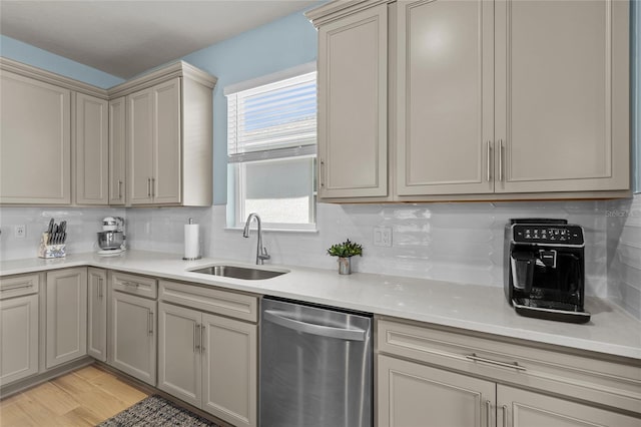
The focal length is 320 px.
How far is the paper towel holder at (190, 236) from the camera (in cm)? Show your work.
Opposite edges: (191, 218), (191, 260)
Real size ≈ 35.2 cm
Size in pixels = 260 - 218 = 42 px
Distance = focal length × real size / size in pixels = 320 × 35.2 / 42 = 268.2 cm
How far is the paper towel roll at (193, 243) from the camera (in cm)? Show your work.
Opposite edges: (192, 223), (191, 259)
Real size ≈ 30.8 cm
Size in pixels = √((192 - 191)² + (259 - 223)²) = 36 px
Distance = focal length × real size / size in pixels = 320 × 30.8 / 36 = 273.8 cm
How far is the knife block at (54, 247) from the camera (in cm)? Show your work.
Opposite edges: (40, 248), (66, 248)
Real size ≈ 23.0 cm
Size in pixels = 66 - 40 = 26 px
Distance = focal length × real size / size in pixels = 320 × 23.0 / 26 = 283.1 cm
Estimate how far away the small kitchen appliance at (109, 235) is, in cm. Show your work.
Opposite edges: (111, 216), (111, 254)
Real size ≈ 37.1 cm
Size in pixels = 254 - 216 = 38 px
Distance = focal length × real size / size in pixels = 320 × 37.1 / 38 = 312.4 cm
